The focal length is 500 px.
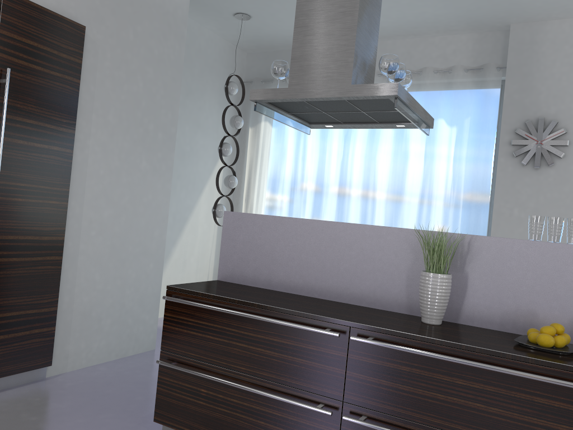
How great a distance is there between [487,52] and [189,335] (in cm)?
447

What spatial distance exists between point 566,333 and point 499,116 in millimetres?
3764

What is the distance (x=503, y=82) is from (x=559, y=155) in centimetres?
106

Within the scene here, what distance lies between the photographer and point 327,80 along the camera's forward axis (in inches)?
116

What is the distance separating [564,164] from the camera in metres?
4.81

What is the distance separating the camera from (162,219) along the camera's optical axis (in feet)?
14.5

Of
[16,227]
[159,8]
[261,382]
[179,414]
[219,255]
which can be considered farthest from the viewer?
[219,255]

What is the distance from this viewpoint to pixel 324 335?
230 centimetres

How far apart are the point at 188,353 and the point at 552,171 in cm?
399

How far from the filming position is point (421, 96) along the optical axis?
18.2 feet

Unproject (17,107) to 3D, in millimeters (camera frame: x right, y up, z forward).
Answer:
(-1689, 672, 3110)

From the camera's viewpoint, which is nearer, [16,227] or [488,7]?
[16,227]

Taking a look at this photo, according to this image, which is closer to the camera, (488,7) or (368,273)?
(368,273)

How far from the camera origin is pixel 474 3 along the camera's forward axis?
472 cm

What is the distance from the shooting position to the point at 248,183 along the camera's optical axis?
21.7 ft

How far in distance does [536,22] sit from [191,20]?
374cm

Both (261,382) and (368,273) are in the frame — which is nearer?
(261,382)

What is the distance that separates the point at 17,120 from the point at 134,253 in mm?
1449

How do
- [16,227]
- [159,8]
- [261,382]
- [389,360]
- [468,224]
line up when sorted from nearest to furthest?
[389,360] → [261,382] → [16,227] → [159,8] → [468,224]

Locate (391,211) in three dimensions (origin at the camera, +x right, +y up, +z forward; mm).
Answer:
(1196, 35, 5656)

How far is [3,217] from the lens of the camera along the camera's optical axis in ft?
10.1

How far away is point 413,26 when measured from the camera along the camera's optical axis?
5386 millimetres

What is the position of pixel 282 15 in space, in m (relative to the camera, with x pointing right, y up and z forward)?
(-0.05, 2.19, 5.46)
